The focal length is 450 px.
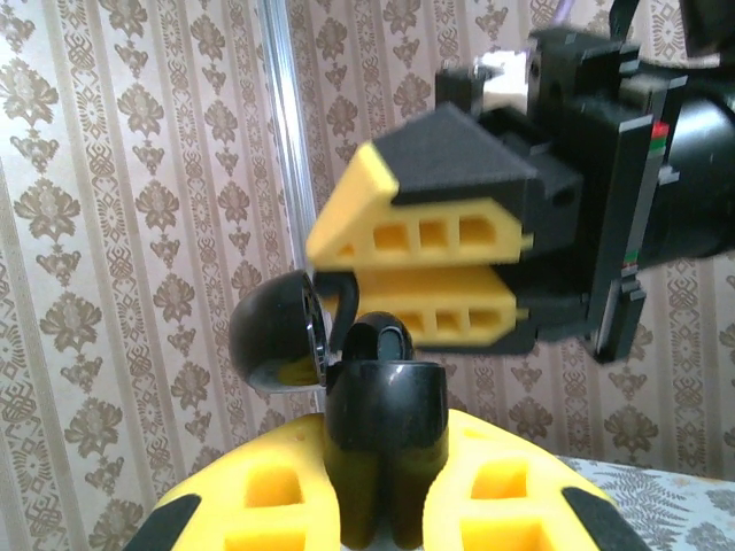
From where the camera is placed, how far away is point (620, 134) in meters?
0.100

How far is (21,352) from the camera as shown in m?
0.495

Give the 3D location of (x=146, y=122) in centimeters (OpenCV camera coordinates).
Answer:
(-32.1, -22.0, 63.3)

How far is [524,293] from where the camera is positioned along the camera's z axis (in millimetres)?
132

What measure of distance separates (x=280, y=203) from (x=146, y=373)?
0.389m

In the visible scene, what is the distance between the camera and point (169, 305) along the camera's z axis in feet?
2.132

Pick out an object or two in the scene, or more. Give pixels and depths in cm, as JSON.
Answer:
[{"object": "open black charging case", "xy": [385, 406], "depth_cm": 6.5}]

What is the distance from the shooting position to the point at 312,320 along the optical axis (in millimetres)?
73

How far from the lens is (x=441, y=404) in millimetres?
69

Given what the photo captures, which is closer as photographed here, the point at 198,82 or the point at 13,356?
the point at 13,356

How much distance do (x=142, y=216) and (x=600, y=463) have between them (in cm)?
71.6

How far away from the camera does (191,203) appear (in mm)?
688

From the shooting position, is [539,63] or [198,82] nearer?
[539,63]

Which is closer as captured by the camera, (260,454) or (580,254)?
(260,454)

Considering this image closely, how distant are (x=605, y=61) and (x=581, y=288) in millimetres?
62

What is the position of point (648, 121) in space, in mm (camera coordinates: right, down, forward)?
(62, -35, 100)

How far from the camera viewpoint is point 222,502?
6.0cm

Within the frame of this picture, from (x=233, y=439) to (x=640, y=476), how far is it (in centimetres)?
59.3
